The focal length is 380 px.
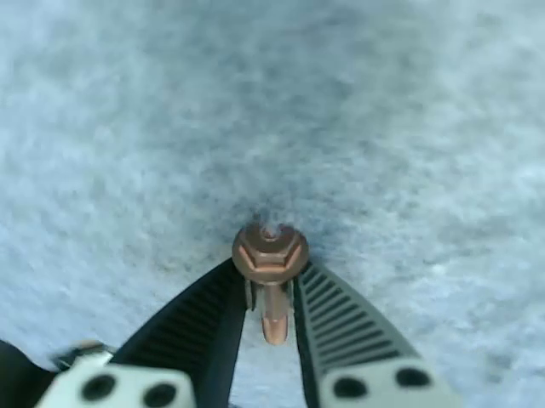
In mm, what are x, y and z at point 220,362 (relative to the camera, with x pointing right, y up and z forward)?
(-12, -39, 93)

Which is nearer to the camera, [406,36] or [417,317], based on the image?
[406,36]

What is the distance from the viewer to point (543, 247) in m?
0.082

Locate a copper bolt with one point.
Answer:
(270,252)

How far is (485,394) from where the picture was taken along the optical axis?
0.133m

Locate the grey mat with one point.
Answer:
(392, 127)

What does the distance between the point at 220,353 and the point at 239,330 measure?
0.023 meters

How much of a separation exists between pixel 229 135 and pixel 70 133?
4.5 cm

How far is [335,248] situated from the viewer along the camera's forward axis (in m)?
0.101

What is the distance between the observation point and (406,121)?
70mm

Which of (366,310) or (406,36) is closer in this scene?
(406,36)

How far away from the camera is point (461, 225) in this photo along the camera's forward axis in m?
0.084

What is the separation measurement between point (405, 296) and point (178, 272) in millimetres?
74

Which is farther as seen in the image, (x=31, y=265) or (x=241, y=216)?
(x=31, y=265)

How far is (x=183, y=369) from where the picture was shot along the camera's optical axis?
0.082 metres

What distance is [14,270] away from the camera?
174mm

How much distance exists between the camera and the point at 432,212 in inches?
3.29

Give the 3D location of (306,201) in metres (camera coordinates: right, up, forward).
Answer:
(0.008, 0.000, 0.092)
